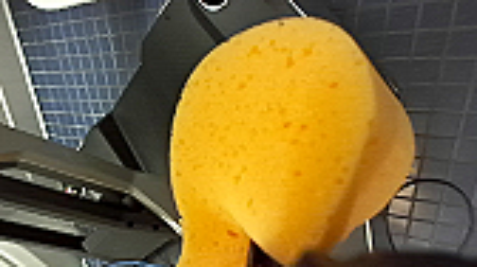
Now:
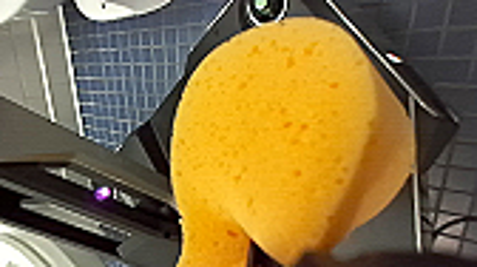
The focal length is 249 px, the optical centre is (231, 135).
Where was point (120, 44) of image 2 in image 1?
[75, 33]
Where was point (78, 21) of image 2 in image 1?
[25, 10]
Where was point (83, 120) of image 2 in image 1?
[44, 117]
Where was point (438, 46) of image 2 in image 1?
[385, 23]
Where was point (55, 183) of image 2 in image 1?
[3, 184]
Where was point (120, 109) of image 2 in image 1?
[83, 103]
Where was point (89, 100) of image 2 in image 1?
[48, 96]
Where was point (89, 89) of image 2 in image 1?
[46, 84]
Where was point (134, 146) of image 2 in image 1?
[97, 140]
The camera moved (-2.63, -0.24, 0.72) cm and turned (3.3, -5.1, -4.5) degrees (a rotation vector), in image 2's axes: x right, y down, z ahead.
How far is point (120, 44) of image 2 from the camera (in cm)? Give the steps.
Match in image 1: (75, 33)
Lens distortion: small
Without the rotation = (75, 33) rotated by (-3.3, 5.1, 4.5) degrees = (114, 44)
Parallax in x = 114 - 120 = -6 px, too small to triangulate
Depth by eye ~ 88.0 cm
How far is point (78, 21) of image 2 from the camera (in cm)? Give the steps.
Match in image 1: (25, 10)
Lens distortion: small
Without the rotation = (25, 10) rotated by (-3.3, 5.1, 4.5) degrees = (73, 21)
Parallax in x = 73 - 78 = -5 px, too small to triangulate
Depth by eye ~ 96.4 cm
